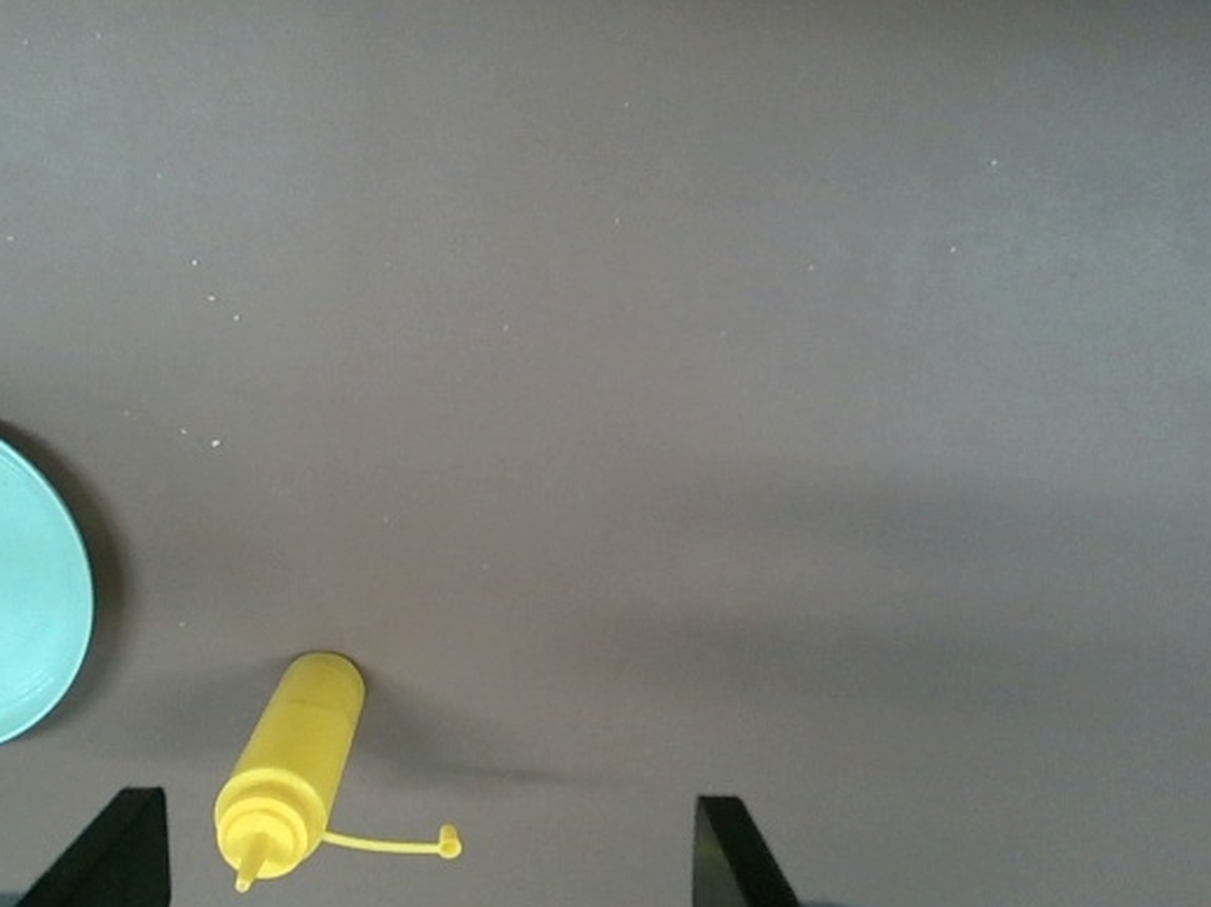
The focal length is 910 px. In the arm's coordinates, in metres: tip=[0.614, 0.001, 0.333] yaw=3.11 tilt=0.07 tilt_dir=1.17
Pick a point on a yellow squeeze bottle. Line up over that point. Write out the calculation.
Yellow squeeze bottle: pixel (293, 767)
Where the gripper would land: (489, 483)
Offset right in the picture ≈ -0.084 m
Offset up in the picture ≈ -0.106 m
Picture right, in the arm's axes = (cos(yaw), sin(yaw)) = (cos(3.11), sin(3.11)) = (-1.000, 0.032)
Picture up, in the arm's axes = (-sin(yaw), cos(yaw)) = (-0.032, -1.000)
Move = offset right × picture right + offset up × picture up = -0.084 × (-1.000, 0.032) + (-0.106) × (-0.032, -1.000) = (0.087, 0.103) m
New position = tip + move = (0.614, 0.001) + (0.087, 0.103) = (0.701, 0.104) m
Distance to move = √(0.087² + 0.103²) = 0.135 m
Lined up already (within 0.02 m)? 0.135 ≥ 0.02, so no
